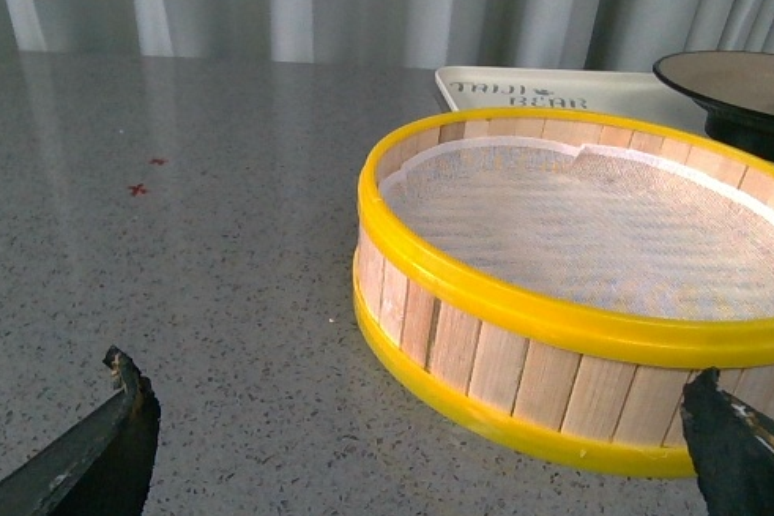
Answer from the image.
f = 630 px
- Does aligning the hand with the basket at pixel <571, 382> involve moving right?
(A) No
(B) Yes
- B
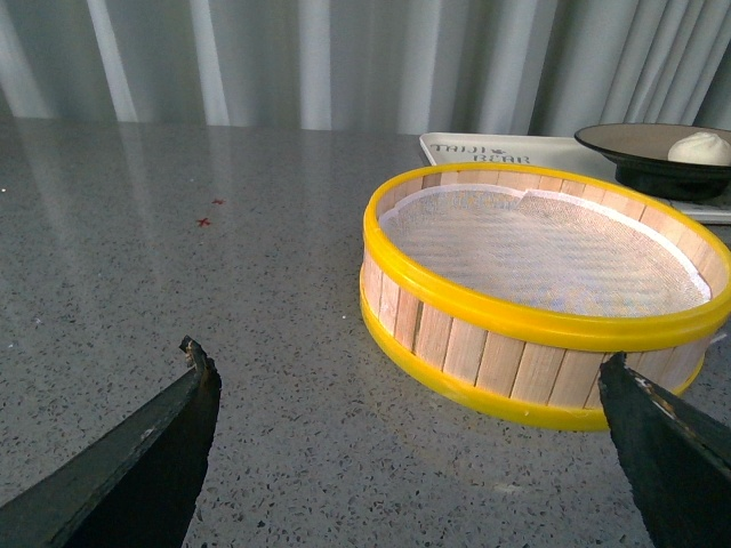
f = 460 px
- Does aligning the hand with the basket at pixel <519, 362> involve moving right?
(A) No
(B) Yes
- B
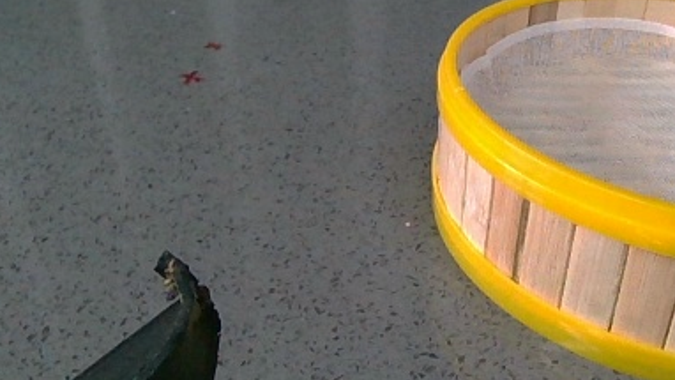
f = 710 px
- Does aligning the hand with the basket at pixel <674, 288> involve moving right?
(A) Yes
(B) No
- A
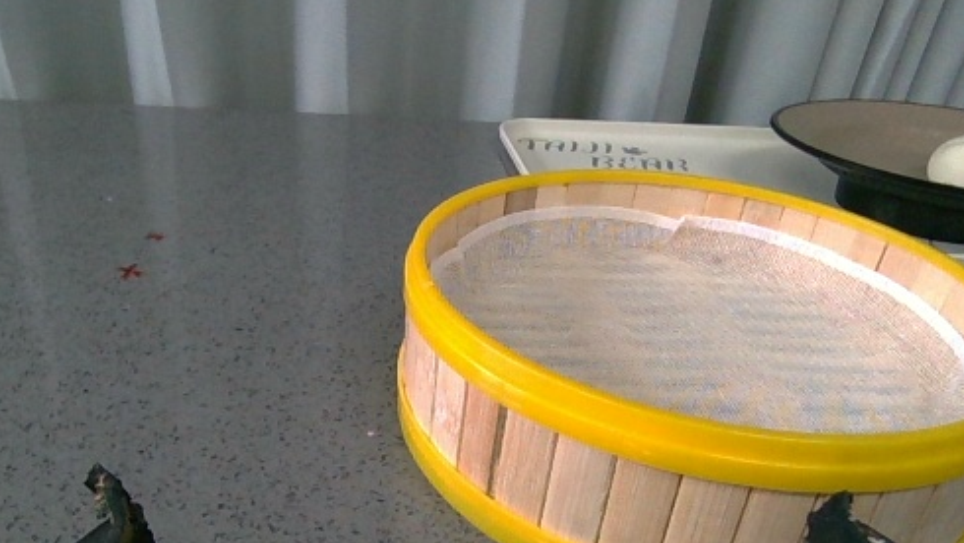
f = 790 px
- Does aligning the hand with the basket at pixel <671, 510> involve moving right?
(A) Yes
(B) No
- A
